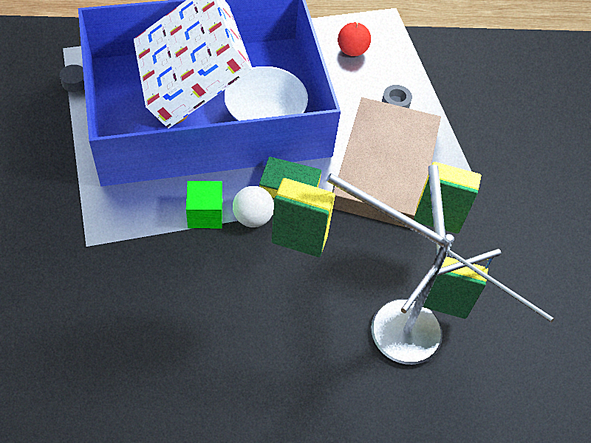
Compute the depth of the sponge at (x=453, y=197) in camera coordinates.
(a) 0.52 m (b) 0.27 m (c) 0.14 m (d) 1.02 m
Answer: (d)
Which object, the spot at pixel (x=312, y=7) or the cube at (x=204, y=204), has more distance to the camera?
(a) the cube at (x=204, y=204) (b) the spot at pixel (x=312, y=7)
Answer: (b)
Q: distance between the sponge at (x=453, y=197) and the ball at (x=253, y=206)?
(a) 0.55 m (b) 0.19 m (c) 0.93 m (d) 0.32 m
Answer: (d)
